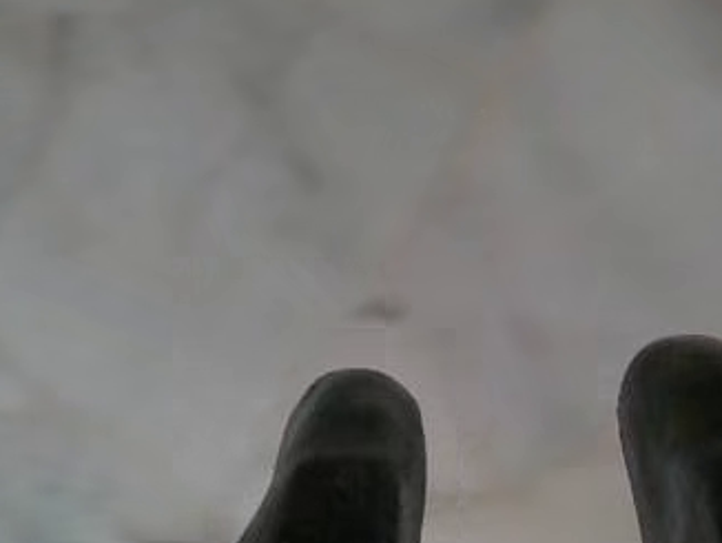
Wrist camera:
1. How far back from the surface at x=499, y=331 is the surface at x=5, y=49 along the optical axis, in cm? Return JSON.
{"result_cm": 17.2}
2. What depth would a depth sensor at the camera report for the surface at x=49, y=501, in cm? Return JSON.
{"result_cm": 77.0}
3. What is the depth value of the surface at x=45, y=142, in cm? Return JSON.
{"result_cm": 82.0}
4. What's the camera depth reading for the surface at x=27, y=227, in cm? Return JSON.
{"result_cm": 81.3}
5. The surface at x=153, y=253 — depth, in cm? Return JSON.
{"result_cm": 78.1}
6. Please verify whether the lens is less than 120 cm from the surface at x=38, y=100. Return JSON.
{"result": true}
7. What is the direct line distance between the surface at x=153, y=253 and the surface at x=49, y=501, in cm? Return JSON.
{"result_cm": 22.5}
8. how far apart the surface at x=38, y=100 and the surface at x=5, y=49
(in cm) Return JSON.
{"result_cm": 5.7}
